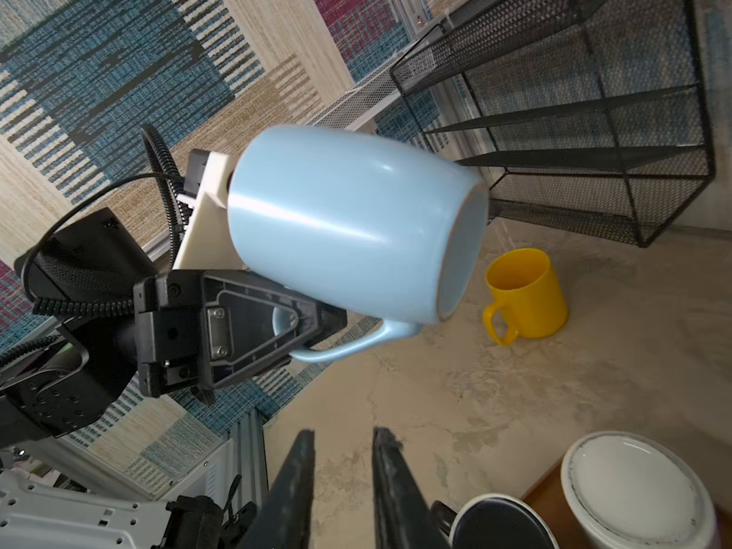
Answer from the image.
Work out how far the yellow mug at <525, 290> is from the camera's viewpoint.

0.411 m

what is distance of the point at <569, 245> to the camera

0.563 m

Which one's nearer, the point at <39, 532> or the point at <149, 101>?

the point at <39, 532>

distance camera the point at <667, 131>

0.407 m

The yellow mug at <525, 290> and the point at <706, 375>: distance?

0.174 m

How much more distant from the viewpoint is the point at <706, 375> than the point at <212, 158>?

0.178 m

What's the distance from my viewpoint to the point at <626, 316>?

0.423 m

